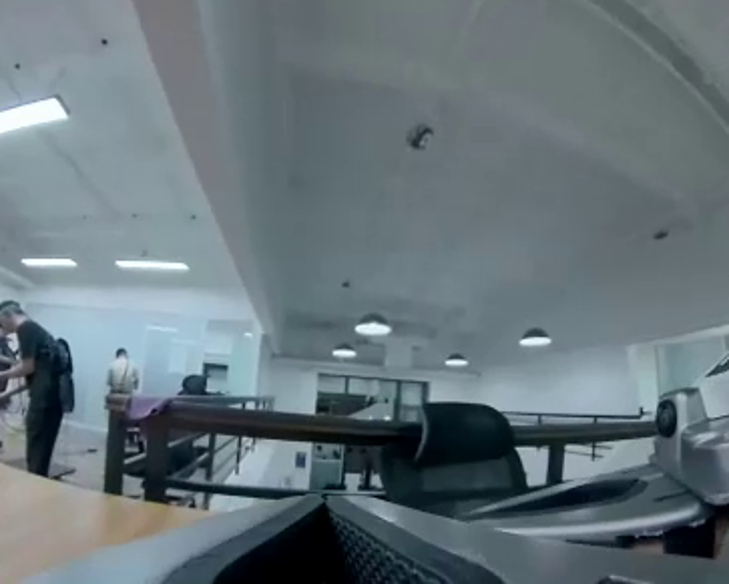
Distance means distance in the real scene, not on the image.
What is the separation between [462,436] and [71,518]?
1063 millimetres

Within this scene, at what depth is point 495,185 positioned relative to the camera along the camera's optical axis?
138.02 inches

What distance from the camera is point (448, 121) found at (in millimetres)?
2782

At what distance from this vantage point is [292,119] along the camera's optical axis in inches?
106.48

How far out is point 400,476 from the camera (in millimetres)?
706

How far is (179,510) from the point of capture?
573 millimetres

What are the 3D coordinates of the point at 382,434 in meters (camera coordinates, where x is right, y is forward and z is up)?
(0.069, 0.922, -0.463)

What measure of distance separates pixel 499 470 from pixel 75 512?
1.215 meters

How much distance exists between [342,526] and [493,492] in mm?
957

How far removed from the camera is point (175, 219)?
13.655ft

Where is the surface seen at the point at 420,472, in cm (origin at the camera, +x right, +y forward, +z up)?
(16.9, 74.1, -48.9)

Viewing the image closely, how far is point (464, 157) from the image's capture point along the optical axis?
3.163 metres

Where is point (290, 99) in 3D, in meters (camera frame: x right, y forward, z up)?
(-0.600, 2.501, 1.740)

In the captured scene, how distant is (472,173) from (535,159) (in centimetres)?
68.4

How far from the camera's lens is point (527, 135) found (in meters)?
2.809

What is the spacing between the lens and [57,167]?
2.627 metres

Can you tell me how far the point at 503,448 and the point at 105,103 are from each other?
4.003 m

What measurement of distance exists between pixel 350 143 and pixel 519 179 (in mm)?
1924
